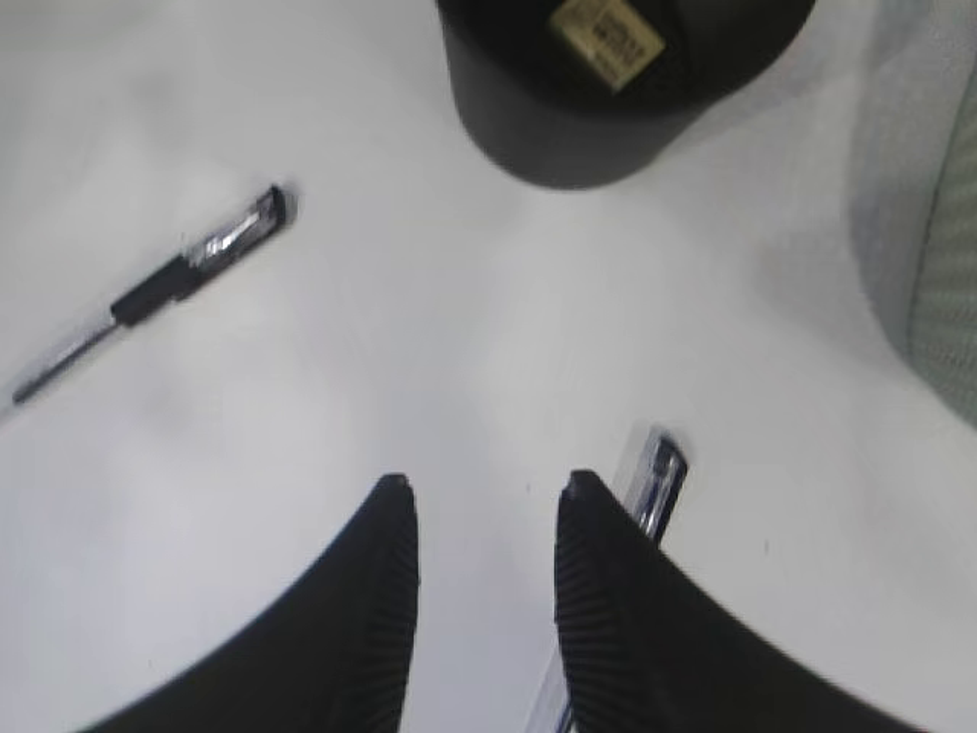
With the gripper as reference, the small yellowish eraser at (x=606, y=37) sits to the right.
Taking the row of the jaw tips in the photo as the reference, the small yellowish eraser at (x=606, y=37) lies above it.
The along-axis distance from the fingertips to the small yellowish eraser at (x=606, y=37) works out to 15.1 centimeters.
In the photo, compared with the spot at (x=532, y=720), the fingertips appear higher.
